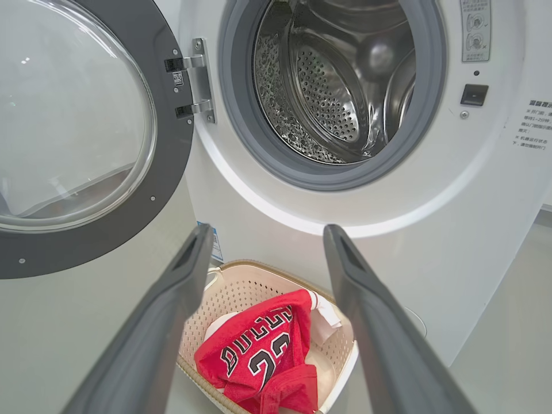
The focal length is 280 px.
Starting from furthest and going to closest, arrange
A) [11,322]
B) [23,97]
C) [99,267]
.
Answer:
[99,267], [11,322], [23,97]

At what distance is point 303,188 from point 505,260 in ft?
0.907

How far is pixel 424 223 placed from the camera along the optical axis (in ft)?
1.220

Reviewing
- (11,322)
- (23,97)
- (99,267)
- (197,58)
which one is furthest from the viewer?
(99,267)

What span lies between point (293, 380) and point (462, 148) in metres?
0.365

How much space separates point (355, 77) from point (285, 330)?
61.4 centimetres

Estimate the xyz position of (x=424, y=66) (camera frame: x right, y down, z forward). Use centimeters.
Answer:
(15.6, -14.7, 31.6)

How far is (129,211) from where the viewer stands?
41.2 cm

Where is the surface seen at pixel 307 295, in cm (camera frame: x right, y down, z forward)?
(5.0, 14.2, 44.2)

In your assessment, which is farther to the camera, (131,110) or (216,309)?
(216,309)

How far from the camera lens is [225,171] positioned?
52.0 centimetres

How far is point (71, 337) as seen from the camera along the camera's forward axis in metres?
0.530

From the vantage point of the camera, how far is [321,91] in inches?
29.92

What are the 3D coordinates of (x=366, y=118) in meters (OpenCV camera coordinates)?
(0.224, -0.219, 0.735)

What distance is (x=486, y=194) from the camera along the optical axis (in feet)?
1.058

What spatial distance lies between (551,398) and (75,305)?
37.05 inches

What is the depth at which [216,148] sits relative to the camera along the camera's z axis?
0.519 m

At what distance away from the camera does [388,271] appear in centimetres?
43.0

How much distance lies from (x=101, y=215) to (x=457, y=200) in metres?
0.455

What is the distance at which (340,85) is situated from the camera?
0.740 m

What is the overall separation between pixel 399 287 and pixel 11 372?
72.0 cm

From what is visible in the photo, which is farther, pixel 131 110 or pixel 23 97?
pixel 131 110

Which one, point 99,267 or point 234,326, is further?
point 99,267
